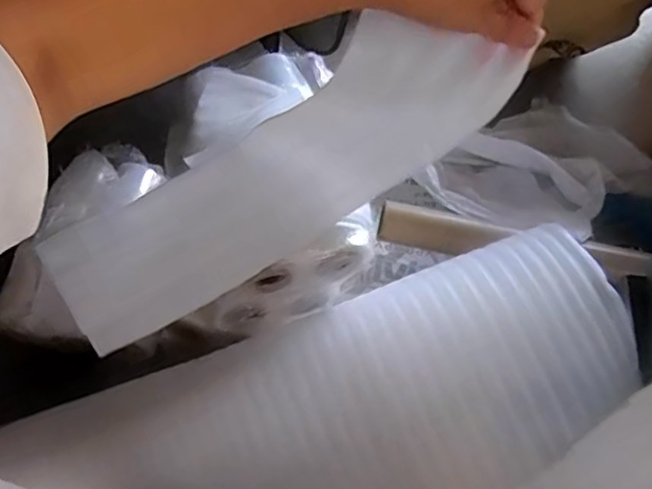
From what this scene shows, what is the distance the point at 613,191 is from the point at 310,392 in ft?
3.276

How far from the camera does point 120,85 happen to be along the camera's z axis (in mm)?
301

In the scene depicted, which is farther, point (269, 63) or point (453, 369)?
point (269, 63)

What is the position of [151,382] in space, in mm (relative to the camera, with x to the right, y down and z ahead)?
(-348, 276, 1139)

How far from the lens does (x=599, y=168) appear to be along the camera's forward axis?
1.438m

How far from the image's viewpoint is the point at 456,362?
1.015m

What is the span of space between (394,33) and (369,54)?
0.020m

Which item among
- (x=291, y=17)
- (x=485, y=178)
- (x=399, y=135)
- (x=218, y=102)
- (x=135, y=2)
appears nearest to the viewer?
(x=135, y=2)

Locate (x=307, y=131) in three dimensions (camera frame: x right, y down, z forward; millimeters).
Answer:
(-15, -90, 470)

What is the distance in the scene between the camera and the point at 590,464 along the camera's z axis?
235mm

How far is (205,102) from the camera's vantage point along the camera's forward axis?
1235 millimetres

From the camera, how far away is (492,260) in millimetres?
1123

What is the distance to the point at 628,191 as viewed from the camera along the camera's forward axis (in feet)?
5.021

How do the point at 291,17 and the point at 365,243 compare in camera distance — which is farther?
the point at 365,243

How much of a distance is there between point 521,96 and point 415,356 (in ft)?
4.346

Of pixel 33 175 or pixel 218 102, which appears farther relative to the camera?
pixel 218 102

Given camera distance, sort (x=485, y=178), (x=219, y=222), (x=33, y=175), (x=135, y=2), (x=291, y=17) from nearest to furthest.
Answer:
(x=33, y=175) → (x=135, y=2) → (x=291, y=17) → (x=219, y=222) → (x=485, y=178)

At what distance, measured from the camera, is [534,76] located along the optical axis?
2007 mm

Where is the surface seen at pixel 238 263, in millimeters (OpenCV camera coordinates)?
(-76, 16, 503)

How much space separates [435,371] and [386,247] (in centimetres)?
45.3

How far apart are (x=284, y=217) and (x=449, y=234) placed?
891mm

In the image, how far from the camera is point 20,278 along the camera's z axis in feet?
4.335

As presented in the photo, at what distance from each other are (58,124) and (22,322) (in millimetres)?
1191
